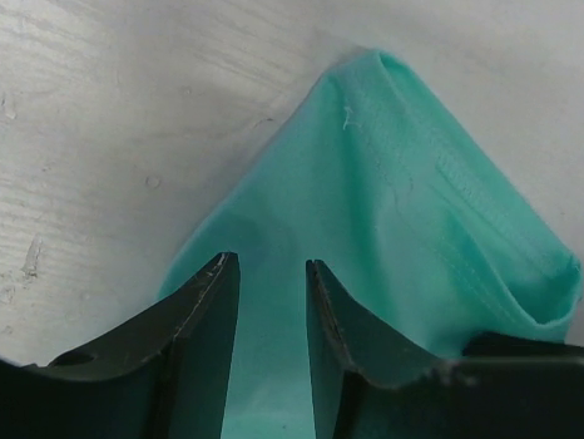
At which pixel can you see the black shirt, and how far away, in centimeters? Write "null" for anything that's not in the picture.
null
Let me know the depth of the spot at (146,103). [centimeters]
14.4 cm
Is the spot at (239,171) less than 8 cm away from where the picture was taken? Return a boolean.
false
